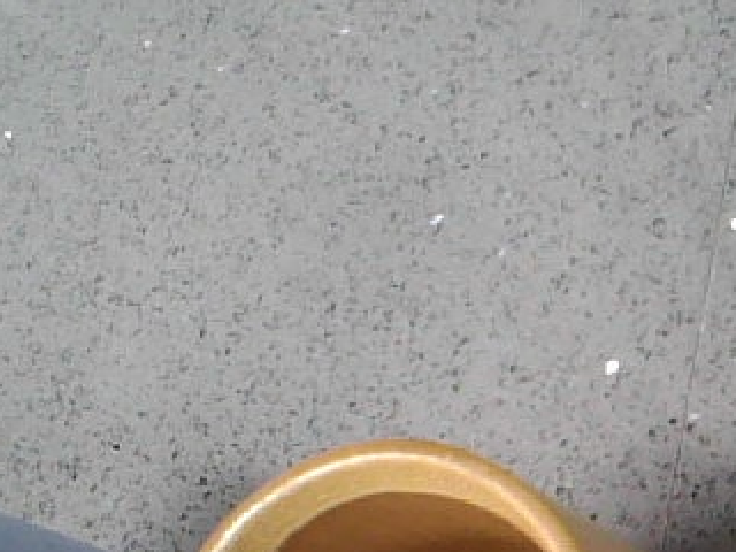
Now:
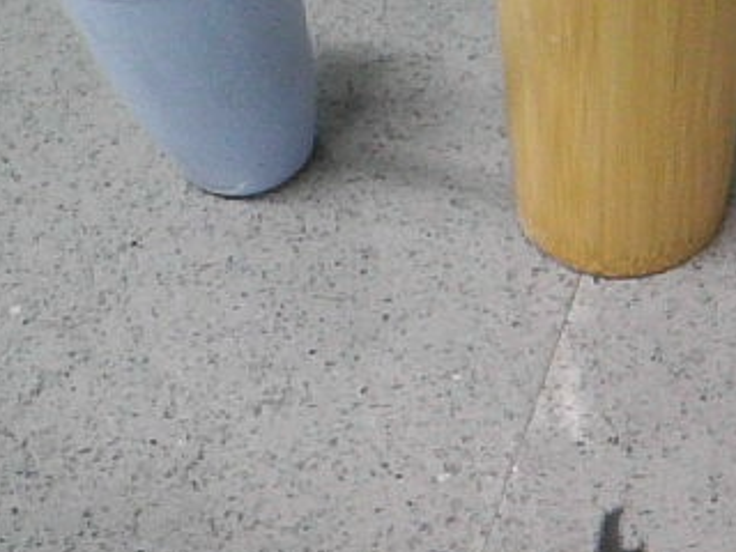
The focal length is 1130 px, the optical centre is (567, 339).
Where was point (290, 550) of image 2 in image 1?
out of view
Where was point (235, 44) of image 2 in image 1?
out of view
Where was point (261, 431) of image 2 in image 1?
out of view
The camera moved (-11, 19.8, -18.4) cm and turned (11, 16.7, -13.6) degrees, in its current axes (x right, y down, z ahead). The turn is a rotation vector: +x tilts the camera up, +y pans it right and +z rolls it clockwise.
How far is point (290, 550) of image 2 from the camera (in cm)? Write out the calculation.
Match in image 1: out of view, so can't triangulate
Depth by eye: about 35.1 cm
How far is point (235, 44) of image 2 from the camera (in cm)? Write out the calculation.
Match in image 1: out of view, so can't triangulate
Depth by eye: about 36.5 cm
